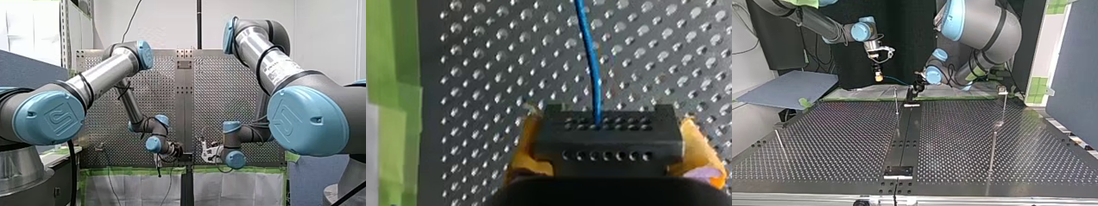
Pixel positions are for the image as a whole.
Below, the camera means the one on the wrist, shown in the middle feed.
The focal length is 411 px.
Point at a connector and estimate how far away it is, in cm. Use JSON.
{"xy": [607, 142], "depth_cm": 11.5}
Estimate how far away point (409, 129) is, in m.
0.39
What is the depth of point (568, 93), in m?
0.37
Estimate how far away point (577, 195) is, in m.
0.08
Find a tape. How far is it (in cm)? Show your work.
Pixel: (385, 25)
Edge pixels: (366, 66), (418, 64)
Size in pixels = sqrt((418 - 366)^2 + (66 - 64)^2) = 52 px
Real size: about 4.9 cm
Distance = focal length * real size / size in pixels = 411 * 4.9 / 52 = 38.7 cm
